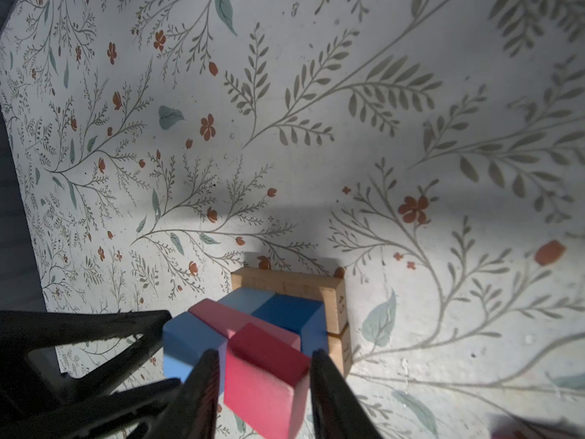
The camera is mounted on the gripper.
### Which is closer: the surface at (443,388), the surface at (164,117)? Tell me briefly.
The nearer one is the surface at (443,388).

### The surface at (333,295) and the surface at (469,75): which is further from the camera? Tell me briefly.
The surface at (333,295), I'd say.

### The surface at (77,178) or the surface at (570,194): which one is nearer the camera? Tell me briefly.
The surface at (570,194) is nearer.

### The surface at (418,62) — depth? [millimeters] Roughly is fine. Tell me briefly.
I'd estimate 120 mm.

